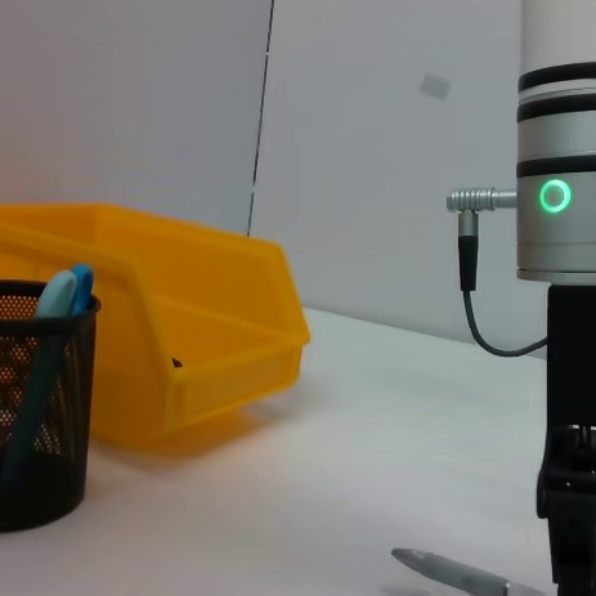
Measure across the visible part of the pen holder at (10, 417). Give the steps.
True size ≈ 13.0 cm
Opposite edges: (20, 281), (20, 529)
Size in the image = 529 - 281 = 248 px
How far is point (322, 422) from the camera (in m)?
0.567
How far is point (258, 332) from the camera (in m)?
0.556
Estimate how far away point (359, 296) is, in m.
0.895
